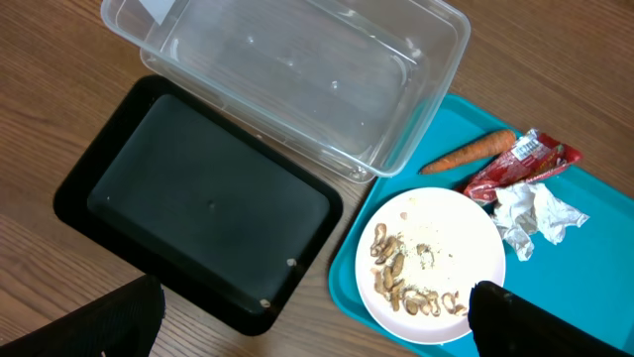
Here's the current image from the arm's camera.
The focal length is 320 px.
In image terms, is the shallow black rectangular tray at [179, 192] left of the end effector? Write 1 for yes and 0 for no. 1
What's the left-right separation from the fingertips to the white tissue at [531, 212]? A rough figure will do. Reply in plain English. About 25 cm to the right, I think.
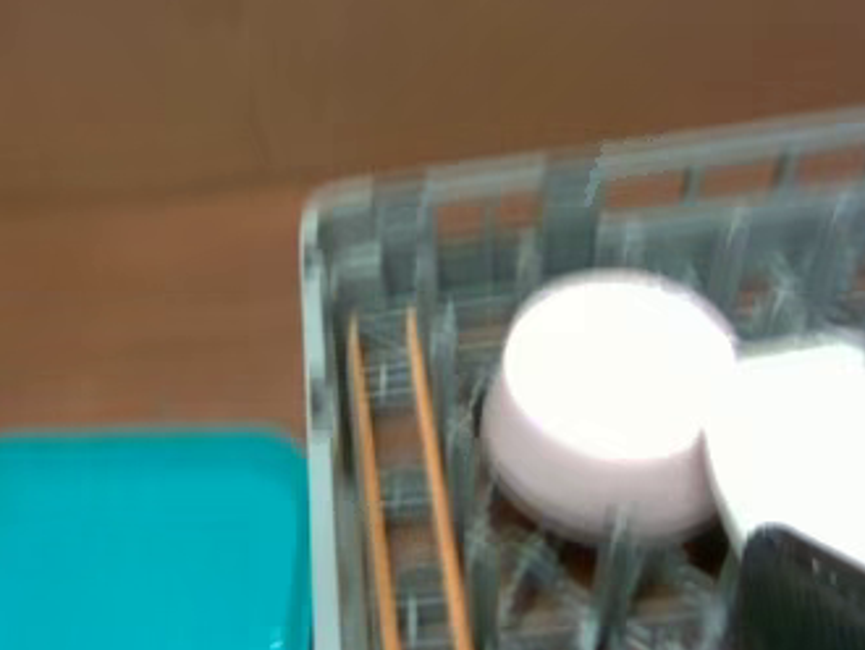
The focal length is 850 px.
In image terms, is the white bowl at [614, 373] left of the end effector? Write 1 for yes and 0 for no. 0
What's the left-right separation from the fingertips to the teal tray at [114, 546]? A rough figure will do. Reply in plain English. About 11 cm to the left, I think.
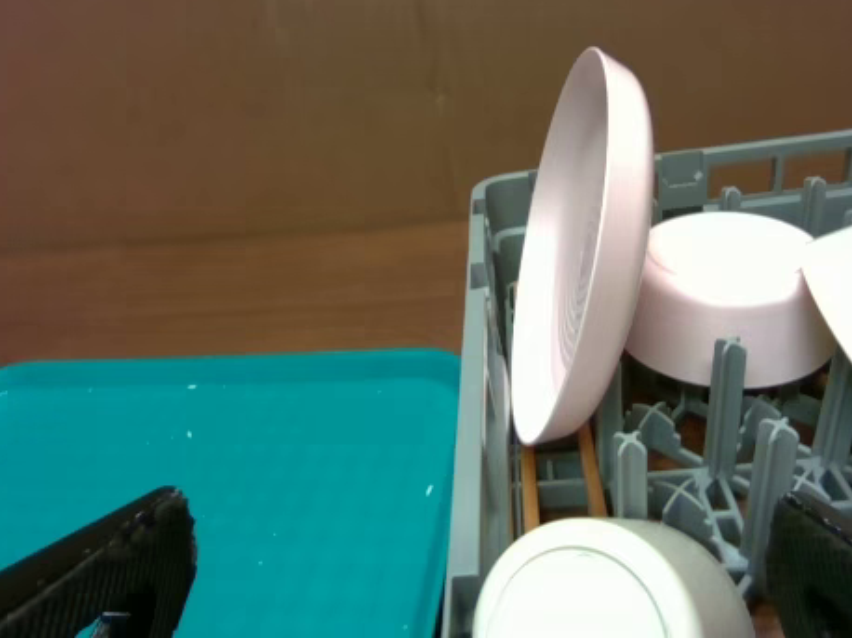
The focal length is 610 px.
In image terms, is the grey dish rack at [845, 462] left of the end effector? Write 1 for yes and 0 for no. 0
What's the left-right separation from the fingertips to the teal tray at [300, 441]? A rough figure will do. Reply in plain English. About 11 cm to the left, I think.
